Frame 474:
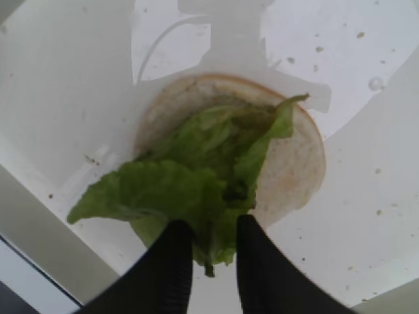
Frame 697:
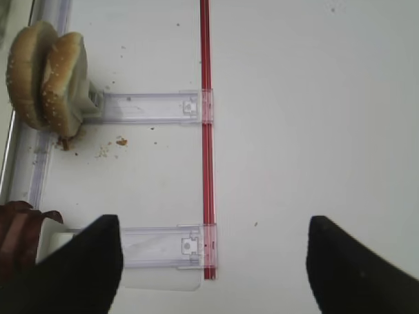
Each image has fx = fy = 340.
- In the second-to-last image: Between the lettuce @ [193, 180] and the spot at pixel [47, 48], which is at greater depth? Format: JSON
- {"estimate": "spot at pixel [47, 48]"}
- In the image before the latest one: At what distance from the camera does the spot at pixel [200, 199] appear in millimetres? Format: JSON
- {"estimate_mm": 112}
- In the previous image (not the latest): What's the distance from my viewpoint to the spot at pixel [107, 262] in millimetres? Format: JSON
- {"estimate_mm": 204}
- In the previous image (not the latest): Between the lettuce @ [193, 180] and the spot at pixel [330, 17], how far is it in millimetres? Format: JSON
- {"estimate_mm": 89}
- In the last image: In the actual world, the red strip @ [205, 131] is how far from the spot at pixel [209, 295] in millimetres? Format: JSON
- {"estimate_mm": 156}
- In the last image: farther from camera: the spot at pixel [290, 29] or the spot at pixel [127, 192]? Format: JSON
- {"estimate": "spot at pixel [290, 29]"}
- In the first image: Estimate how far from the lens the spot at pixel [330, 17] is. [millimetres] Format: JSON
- {"estimate_mm": 138}
